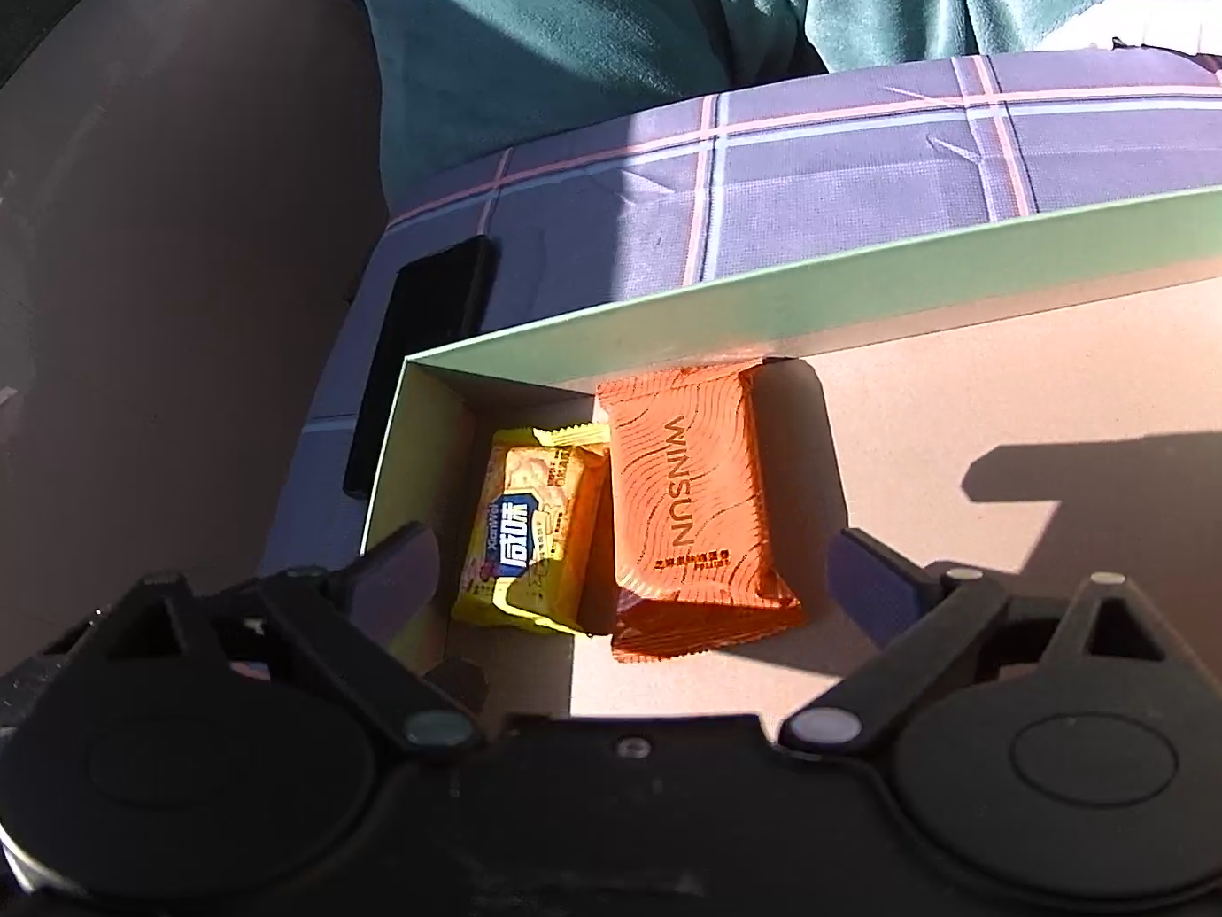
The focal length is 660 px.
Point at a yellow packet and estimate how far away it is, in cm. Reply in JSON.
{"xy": [531, 536], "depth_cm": 25.5}
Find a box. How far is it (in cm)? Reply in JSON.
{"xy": [1063, 396], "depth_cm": 21.1}
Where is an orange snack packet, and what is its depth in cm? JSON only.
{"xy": [699, 585], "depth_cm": 21.5}
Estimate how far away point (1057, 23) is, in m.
0.284
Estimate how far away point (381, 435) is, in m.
0.349
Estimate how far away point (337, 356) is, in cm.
42.3
